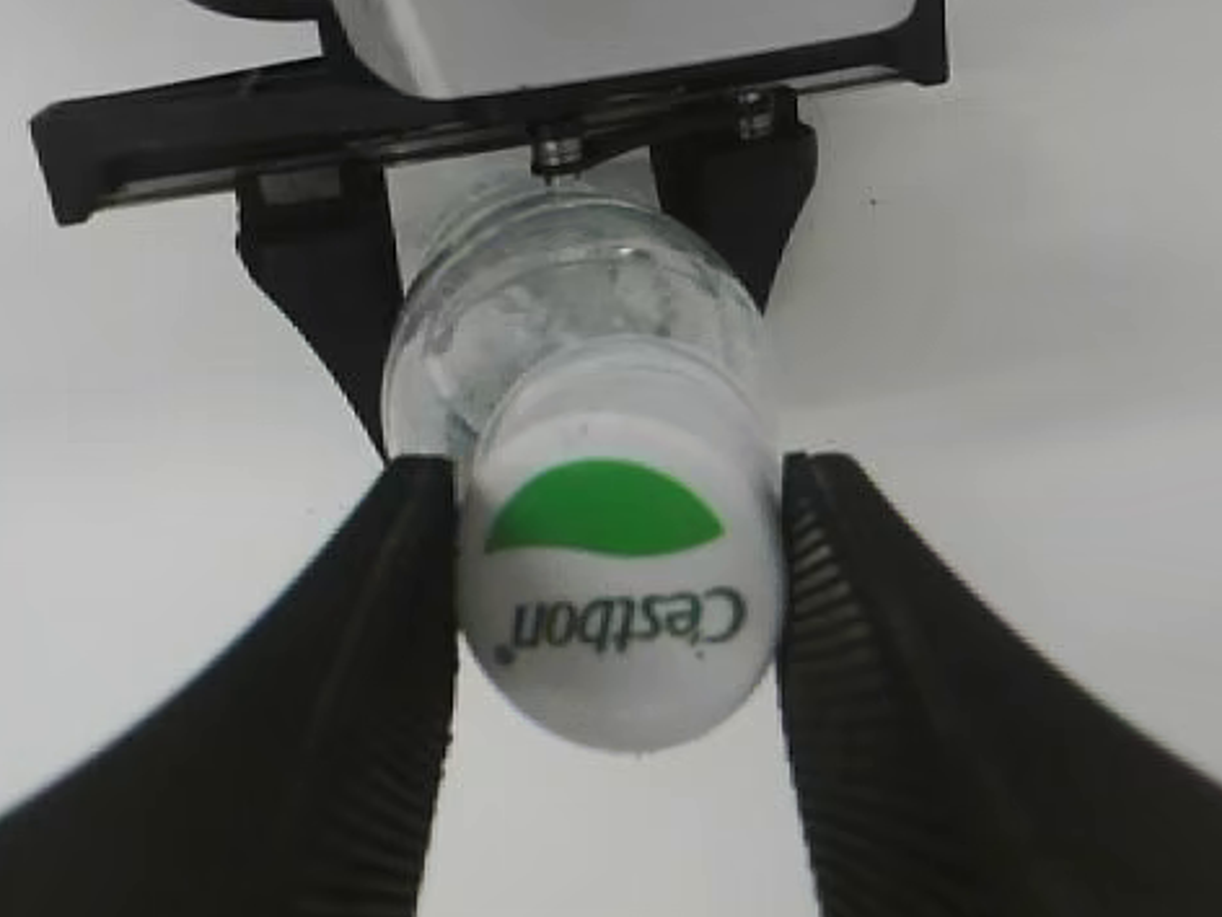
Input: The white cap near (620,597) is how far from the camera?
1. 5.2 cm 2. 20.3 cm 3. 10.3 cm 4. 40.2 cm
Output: 3. 10.3 cm
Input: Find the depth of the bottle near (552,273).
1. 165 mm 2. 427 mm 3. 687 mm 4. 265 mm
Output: 1. 165 mm
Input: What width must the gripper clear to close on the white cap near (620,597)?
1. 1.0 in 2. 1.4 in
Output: 1. 1.0 in
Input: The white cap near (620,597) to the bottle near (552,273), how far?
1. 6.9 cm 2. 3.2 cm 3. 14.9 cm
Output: 1. 6.9 cm
